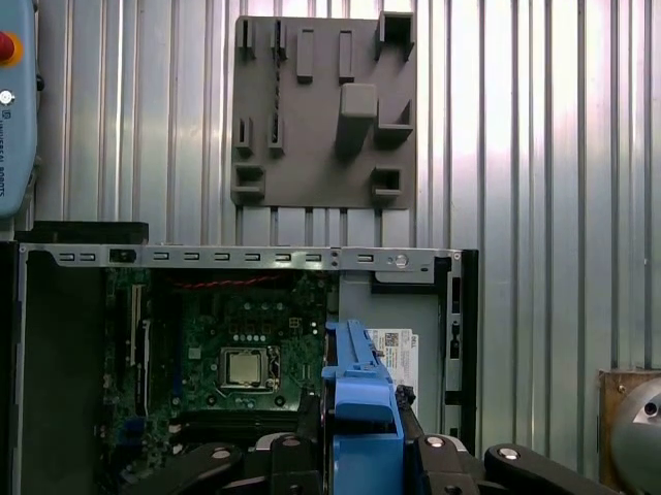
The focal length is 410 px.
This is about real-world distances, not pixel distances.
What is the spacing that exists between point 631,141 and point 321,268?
427mm

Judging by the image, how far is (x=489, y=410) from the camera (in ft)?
1.532

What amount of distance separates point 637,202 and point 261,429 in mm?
502

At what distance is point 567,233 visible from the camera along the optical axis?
18.55 inches

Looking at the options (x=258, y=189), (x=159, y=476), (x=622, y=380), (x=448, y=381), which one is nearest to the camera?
(x=159, y=476)

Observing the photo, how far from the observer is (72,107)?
1.520 ft

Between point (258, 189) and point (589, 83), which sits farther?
point (589, 83)

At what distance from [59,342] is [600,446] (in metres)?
0.577

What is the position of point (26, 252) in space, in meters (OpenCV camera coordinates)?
(-0.224, 0.000, 0.297)

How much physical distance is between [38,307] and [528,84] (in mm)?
543

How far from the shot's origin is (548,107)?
47.4cm

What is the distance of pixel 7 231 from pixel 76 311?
166 millimetres

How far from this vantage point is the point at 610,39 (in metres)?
0.478

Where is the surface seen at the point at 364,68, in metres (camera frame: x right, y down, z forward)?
(0.038, -0.209, 0.462)

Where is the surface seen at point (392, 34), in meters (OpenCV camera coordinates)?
(0.070, -0.246, 0.457)

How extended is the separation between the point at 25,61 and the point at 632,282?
0.713 m

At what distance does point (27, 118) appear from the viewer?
1.386 ft

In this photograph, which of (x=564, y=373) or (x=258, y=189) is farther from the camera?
(x=564, y=373)

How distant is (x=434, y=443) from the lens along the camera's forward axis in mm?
109

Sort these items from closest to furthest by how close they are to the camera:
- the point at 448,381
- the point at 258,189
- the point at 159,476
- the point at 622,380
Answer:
1. the point at 159,476
2. the point at 448,381
3. the point at 258,189
4. the point at 622,380

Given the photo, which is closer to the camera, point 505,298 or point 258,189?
point 258,189

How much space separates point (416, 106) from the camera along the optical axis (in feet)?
1.531

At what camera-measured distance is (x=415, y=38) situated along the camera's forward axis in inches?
18.46
